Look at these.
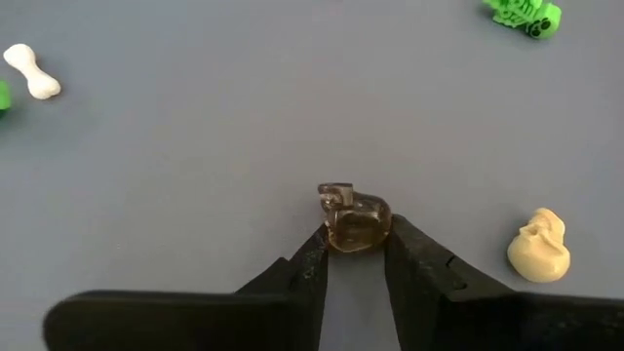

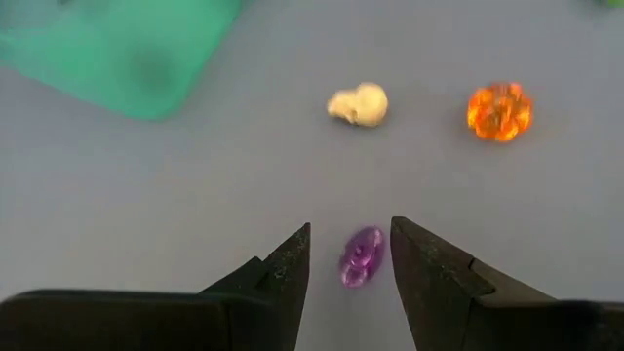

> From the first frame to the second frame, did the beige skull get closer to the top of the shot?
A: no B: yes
B: yes
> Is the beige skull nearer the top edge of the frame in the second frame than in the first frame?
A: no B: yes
B: yes
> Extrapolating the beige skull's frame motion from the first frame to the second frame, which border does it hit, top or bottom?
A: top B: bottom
A: top
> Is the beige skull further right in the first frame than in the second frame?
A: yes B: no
A: yes
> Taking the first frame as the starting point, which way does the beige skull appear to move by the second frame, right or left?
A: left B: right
A: left
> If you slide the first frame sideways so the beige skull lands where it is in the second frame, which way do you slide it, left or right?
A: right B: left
B: left
